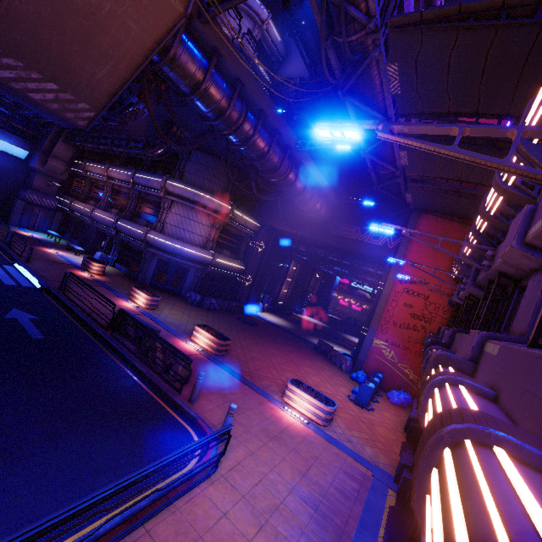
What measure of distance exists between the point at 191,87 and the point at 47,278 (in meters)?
13.9

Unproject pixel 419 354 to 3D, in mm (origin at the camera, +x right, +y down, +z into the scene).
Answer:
(9700, 5444, 17688)

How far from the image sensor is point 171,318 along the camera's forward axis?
681 inches

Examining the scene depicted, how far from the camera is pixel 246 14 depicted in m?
29.3

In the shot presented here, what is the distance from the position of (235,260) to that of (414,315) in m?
16.4

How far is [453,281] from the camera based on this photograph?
17469mm

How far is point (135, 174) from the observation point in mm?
25016

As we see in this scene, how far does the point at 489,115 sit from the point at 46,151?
37427 millimetres

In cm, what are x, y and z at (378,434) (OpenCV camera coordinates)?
(477, 720, 1197)

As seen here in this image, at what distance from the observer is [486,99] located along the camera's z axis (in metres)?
8.63

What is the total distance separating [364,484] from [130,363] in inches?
354

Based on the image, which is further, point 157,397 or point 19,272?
point 19,272

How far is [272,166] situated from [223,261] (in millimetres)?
11780

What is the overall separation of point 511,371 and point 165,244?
22482mm

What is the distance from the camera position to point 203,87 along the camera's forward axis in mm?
10477

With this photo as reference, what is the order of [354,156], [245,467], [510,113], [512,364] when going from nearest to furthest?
[512,364], [245,467], [510,113], [354,156]

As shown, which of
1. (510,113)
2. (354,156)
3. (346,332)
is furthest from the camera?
(346,332)

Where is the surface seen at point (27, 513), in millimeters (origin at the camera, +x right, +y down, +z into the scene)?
(-4194, 4179, 4668)

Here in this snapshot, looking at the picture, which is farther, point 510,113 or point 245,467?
point 510,113

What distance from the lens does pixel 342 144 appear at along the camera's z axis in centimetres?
1477

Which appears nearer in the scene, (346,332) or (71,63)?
(71,63)

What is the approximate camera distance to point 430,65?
8.20 m

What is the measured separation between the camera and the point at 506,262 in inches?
222
